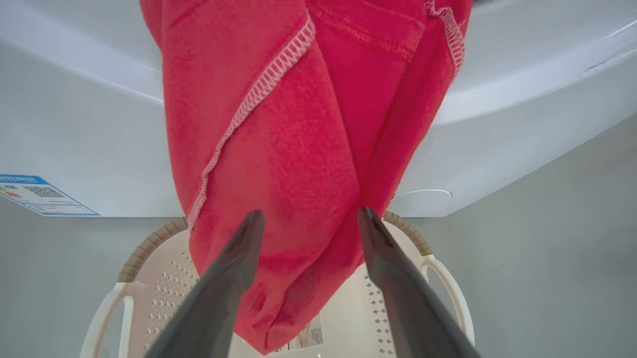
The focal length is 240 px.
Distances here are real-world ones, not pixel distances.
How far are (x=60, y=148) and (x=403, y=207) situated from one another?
0.39 meters

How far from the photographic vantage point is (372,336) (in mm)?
277

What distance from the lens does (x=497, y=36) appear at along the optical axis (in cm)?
14.6

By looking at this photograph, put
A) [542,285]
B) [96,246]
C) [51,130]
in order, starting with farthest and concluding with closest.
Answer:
[542,285], [96,246], [51,130]

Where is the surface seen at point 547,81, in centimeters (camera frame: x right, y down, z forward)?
(15.2, -6.1, 15.5)

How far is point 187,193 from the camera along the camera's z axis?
0.440 ft

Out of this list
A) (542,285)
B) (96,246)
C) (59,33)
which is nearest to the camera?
(59,33)

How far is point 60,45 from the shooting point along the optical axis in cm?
11.3

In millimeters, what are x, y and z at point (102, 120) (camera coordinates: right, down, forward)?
(-142, -35, 155)

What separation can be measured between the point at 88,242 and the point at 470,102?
431mm

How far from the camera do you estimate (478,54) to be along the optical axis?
0.513 feet

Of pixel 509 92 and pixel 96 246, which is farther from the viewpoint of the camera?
pixel 96 246

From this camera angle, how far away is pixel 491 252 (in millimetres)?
415

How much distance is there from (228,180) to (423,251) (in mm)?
187

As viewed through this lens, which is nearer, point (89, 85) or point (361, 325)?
point (89, 85)

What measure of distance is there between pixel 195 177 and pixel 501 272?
0.49 m

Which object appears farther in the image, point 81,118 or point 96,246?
point 96,246

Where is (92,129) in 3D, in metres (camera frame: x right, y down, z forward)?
(-0.154, -0.030, 0.161)

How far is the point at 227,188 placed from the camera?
0.13 meters

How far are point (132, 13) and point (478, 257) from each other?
51.3cm

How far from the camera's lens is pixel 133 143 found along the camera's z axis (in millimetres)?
181

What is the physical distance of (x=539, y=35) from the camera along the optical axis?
0.471 ft

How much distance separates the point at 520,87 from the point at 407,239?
150mm
